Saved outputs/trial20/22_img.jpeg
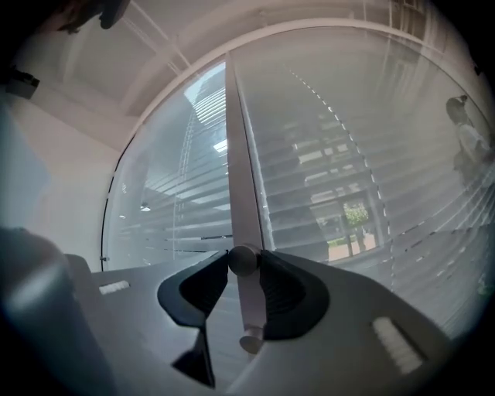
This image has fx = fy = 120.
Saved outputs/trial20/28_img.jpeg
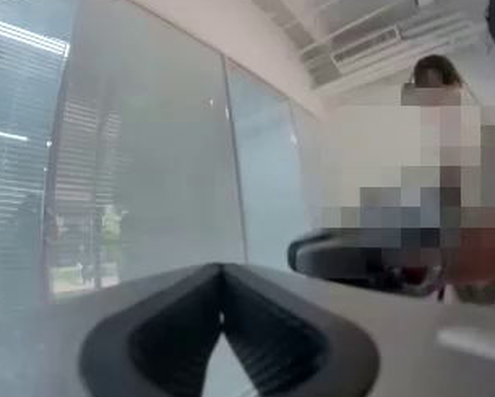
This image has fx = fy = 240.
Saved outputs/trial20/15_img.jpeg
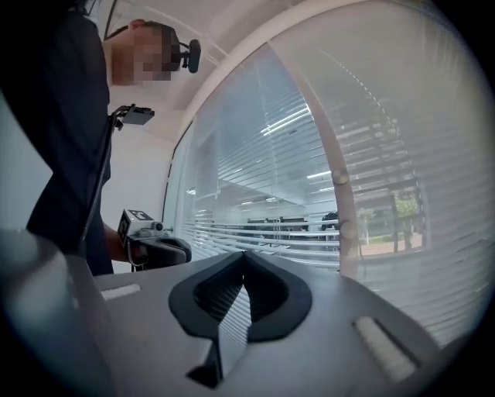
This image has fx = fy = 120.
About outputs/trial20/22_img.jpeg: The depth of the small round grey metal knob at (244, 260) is 100 millimetres.
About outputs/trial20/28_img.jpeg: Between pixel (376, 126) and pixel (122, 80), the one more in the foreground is pixel (122, 80).
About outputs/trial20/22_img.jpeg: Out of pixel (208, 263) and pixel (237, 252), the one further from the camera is pixel (237, 252).
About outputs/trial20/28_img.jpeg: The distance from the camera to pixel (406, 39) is 2488 millimetres.
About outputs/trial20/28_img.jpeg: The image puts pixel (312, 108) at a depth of 2753 millimetres.
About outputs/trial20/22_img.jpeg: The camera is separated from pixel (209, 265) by 74 millimetres.
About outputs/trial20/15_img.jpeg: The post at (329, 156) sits 206 millimetres from the camera.
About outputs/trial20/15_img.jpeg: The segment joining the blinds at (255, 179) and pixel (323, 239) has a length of 261 millimetres.
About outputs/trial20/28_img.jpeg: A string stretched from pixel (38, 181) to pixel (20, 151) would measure 112 millimetres.
